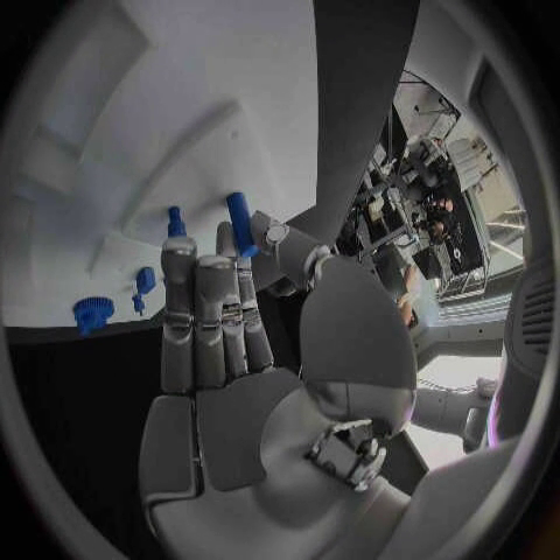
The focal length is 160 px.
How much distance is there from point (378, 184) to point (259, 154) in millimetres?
1234

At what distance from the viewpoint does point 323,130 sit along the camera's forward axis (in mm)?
105

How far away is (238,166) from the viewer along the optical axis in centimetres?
10.0

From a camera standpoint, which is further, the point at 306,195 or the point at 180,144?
the point at 306,195

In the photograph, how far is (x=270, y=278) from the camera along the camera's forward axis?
1.721ft

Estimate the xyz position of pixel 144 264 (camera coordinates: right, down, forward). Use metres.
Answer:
(-0.140, -0.013, 0.130)

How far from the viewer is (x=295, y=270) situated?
87mm

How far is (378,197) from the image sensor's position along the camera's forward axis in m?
0.982

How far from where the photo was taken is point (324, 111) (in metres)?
0.089

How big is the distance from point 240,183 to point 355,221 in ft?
4.104

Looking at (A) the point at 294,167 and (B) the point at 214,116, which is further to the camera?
(A) the point at 294,167

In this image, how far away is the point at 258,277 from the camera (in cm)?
43.3

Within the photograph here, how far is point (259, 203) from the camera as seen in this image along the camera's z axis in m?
0.153

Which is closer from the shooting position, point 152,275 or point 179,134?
point 179,134

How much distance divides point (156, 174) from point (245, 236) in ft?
0.233

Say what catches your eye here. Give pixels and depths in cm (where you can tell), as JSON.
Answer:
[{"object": "board", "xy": [140, 140]}, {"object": "blue peg", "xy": [239, 223], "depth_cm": 11.4}]

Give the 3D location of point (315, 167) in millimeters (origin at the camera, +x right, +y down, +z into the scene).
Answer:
(41, -92, 141)

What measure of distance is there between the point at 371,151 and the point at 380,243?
3.549ft
